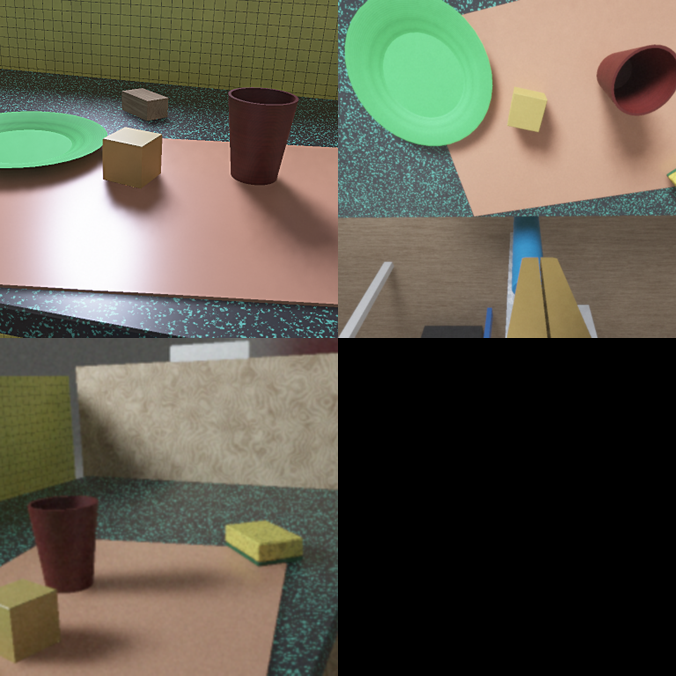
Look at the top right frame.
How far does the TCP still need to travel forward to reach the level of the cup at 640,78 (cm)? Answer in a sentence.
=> Depth-wise, along the approach, the cup at 640,78 lies in front of the fingers by 27 cm.
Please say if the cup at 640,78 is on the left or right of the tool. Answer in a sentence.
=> Aligning the TCP with the cup at 640,78 requires a shift to the right.
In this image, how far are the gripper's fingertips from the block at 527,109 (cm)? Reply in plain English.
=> Straight-line range from the fingertips to the block at 527,109: 25 cm.
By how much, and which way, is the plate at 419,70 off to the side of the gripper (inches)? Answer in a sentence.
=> Relative to the jaws, the side-to-side position of the plate at 419,70 is 6 in to the left.
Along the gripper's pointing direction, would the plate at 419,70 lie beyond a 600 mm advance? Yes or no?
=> No.
